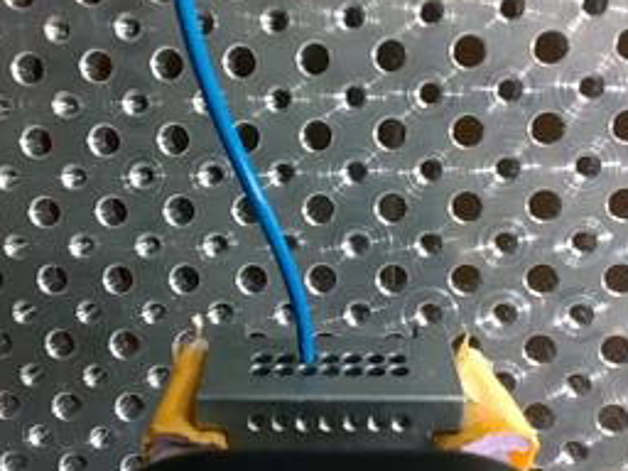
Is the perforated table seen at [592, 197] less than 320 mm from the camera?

Yep.

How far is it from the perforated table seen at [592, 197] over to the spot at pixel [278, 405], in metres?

Roughly 0.121 m.

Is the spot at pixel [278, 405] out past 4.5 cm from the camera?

Yep.

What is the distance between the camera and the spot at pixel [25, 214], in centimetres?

Roughly 21.7 cm.

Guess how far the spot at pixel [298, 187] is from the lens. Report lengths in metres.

Roughly 0.204 m.

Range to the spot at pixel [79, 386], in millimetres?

Roughly 225 mm.

